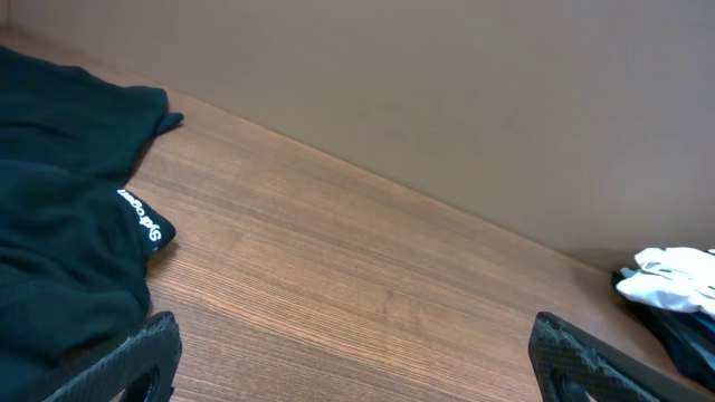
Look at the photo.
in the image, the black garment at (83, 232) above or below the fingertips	above
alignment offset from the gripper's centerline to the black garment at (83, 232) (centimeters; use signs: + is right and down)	(-19.4, 5.9)
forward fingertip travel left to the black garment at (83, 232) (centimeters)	14.7
